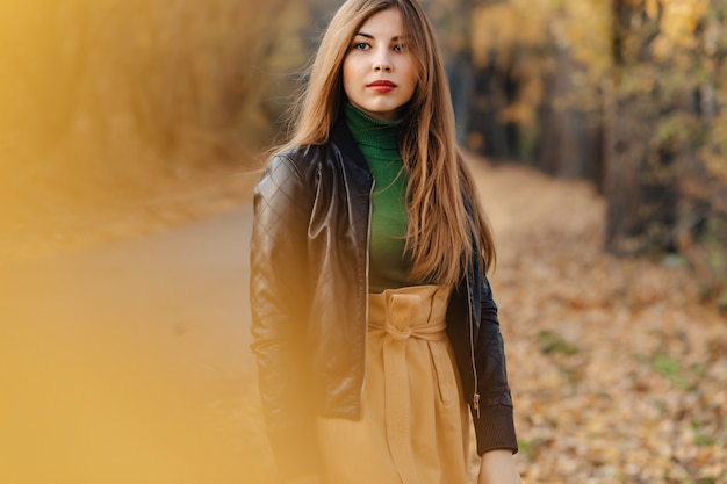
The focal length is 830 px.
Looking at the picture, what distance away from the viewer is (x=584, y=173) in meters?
25.1

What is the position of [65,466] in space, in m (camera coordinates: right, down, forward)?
(-1.12, 0.84, 3.10)

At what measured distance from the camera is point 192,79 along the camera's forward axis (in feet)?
46.0

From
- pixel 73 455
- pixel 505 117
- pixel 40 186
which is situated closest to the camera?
pixel 73 455

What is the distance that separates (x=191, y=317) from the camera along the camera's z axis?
6426 millimetres

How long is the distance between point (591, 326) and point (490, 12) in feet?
43.9

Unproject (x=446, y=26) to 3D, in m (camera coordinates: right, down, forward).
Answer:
(2.36, -6.13, 23.47)

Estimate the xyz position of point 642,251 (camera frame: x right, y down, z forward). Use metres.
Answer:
(4.07, 0.14, 12.05)

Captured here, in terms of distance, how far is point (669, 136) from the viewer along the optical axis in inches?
435

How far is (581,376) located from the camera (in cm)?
745

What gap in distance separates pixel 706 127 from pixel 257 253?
907cm

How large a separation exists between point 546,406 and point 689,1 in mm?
3295

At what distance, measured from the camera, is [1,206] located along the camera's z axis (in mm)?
7688

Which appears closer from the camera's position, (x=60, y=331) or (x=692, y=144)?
(x=60, y=331)

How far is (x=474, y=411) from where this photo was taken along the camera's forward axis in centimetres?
245

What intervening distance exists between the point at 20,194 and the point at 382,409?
690cm

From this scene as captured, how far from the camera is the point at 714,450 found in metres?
5.43

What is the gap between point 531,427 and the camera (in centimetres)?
603

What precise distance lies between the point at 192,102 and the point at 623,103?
23.6 feet

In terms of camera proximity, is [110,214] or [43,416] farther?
[110,214]

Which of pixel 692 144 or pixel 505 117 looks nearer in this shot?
pixel 692 144

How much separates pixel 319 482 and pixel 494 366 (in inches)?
24.7

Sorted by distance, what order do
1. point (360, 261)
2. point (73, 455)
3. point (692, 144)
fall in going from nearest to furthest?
point (360, 261)
point (73, 455)
point (692, 144)
